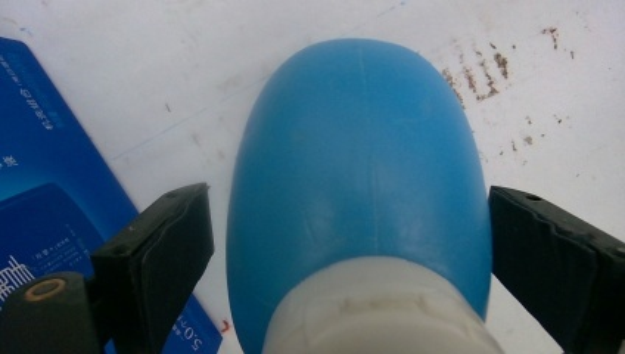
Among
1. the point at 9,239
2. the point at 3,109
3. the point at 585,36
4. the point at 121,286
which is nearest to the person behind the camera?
the point at 121,286

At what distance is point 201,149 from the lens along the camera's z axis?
0.217 m

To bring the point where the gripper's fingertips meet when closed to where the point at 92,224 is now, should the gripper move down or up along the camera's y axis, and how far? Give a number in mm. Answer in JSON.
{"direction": "down", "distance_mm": 20}

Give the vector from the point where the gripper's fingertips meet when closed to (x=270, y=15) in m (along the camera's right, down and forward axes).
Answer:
(-0.036, -0.107, 0.082)

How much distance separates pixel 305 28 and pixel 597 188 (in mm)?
230

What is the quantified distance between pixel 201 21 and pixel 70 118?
0.105 metres

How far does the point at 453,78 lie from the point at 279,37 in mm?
114

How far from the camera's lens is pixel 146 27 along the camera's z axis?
0.648ft

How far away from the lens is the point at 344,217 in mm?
68

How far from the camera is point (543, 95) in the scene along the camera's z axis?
0.208 metres

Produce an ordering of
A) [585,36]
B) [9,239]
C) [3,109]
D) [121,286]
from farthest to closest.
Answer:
[585,36]
[3,109]
[9,239]
[121,286]

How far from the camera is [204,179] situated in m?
0.223

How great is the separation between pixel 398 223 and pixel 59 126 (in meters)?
0.217

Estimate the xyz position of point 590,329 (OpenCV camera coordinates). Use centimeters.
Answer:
(5.6, 3.1, 6.5)

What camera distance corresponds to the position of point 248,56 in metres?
0.202

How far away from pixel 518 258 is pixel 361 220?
4.8 cm

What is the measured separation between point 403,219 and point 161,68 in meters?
0.195

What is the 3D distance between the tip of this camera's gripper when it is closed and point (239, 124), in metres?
0.123

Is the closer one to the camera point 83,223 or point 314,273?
point 314,273

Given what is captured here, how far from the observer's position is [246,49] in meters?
0.201

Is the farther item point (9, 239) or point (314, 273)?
point (9, 239)

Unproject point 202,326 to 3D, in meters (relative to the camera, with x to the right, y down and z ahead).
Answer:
(-0.082, 0.111, 0.238)

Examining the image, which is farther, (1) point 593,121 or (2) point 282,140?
(1) point 593,121

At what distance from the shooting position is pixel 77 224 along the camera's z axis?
0.571 ft

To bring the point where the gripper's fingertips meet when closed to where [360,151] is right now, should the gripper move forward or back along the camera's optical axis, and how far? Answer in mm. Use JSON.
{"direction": "back", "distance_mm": 42}

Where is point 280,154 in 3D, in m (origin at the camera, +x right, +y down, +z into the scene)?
(-0.007, -0.005, 0.075)

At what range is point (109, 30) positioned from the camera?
0.198 m
